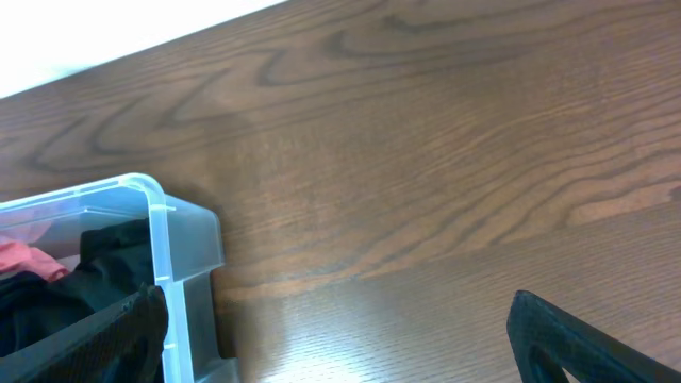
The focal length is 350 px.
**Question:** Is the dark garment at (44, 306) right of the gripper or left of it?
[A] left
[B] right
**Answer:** [A] left

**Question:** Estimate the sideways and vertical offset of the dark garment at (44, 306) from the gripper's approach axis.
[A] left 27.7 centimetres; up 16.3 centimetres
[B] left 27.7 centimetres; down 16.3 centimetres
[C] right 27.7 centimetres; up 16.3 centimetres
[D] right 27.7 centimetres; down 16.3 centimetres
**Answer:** [B] left 27.7 centimetres; down 16.3 centimetres

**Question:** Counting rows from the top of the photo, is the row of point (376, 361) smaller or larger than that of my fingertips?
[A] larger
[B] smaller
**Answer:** [A] larger

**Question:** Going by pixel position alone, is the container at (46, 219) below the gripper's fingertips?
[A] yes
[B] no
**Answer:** [B] no

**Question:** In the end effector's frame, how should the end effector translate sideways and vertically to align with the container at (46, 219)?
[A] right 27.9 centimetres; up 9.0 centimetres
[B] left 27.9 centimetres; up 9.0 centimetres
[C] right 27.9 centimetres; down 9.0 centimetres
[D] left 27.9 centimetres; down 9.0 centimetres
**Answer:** [D] left 27.9 centimetres; down 9.0 centimetres

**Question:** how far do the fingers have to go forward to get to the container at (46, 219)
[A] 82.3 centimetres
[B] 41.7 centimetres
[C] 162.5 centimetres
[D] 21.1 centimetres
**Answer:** [D] 21.1 centimetres

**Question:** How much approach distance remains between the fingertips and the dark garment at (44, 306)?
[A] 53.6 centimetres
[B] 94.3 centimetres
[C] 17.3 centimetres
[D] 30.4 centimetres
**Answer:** [C] 17.3 centimetres

